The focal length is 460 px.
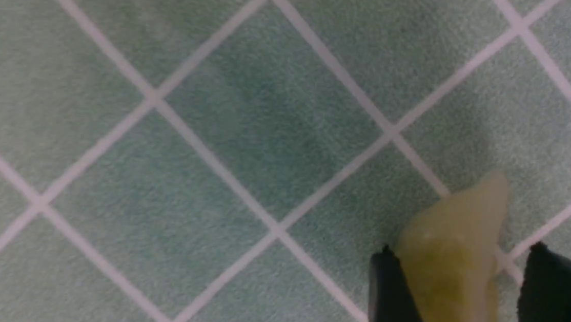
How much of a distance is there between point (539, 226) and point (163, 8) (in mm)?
114

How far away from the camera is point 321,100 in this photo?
12.1cm

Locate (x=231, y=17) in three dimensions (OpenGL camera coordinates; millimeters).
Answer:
(-14, 36, -117)

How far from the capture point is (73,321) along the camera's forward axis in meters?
0.128

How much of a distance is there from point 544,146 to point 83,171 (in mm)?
121

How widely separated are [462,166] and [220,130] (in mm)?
64

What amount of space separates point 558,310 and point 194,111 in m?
0.093

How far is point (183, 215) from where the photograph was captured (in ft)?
0.409

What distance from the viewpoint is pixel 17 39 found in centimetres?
11.7

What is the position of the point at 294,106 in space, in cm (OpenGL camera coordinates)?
(0.2, 1.4, -12.1)

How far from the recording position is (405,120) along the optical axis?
12.2 cm

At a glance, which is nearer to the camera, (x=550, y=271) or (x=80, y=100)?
(x=550, y=271)

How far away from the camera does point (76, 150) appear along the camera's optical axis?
0.398 ft

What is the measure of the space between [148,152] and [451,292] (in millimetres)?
85

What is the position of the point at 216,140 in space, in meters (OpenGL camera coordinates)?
(-0.018, 0.005, -0.122)

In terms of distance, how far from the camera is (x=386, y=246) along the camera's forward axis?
0.127m

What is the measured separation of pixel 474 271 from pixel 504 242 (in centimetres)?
1.6

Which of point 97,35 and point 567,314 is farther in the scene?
point 97,35

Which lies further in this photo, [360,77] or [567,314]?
[360,77]

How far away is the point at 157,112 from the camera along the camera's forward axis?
0.395 ft

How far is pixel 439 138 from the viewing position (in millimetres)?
123
